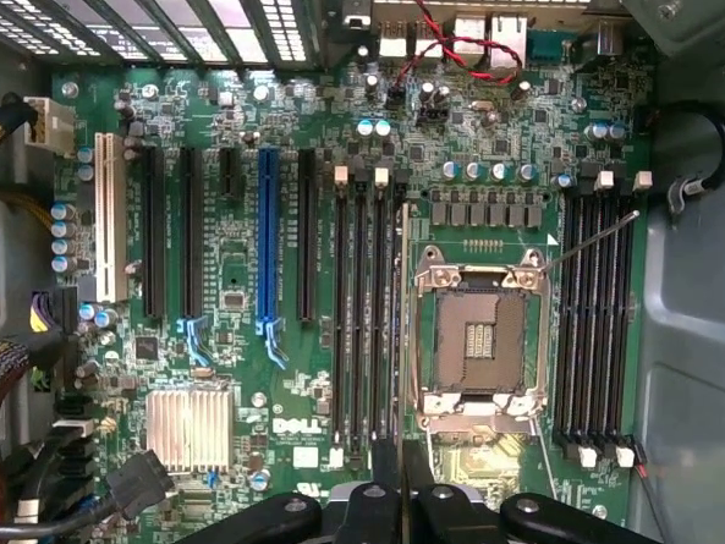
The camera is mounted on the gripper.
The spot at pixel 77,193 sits 253mm from the camera.
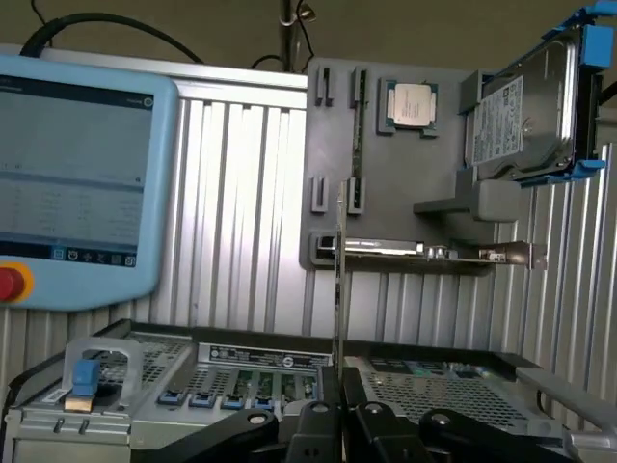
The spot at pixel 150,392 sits 261mm from the camera.
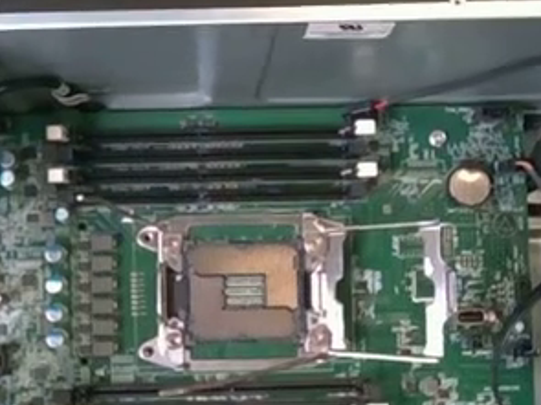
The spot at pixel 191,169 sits 359mm from the camera.
